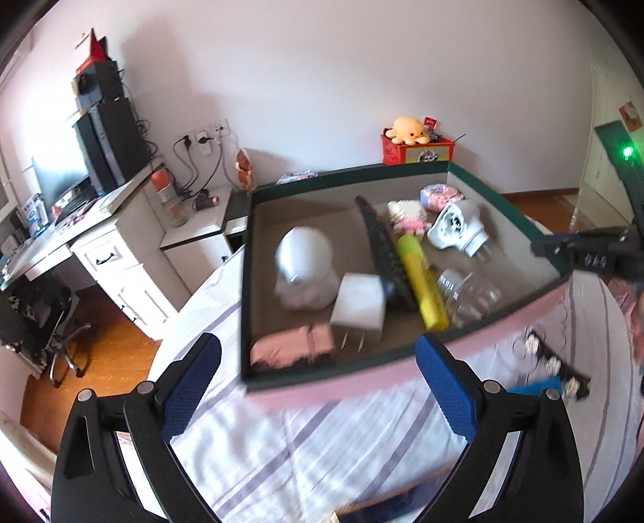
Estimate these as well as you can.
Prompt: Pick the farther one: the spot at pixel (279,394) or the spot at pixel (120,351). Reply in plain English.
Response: I'd go with the spot at pixel (120,351).

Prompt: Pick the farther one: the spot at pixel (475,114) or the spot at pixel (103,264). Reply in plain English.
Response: I'd go with the spot at pixel (475,114).

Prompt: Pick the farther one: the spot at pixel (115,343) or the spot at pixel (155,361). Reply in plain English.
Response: I'd go with the spot at pixel (115,343).

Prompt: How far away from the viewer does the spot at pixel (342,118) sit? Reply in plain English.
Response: The depth is 104.9 cm.

